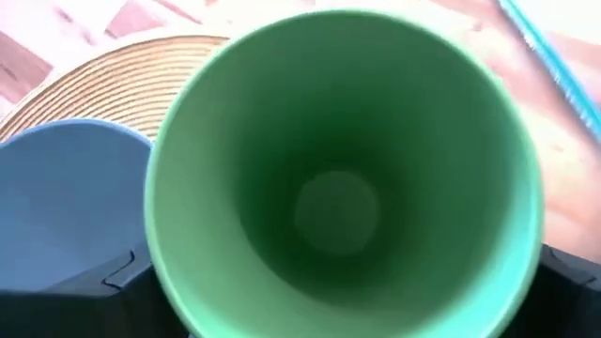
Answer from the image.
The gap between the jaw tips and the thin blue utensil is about 18.3 cm.
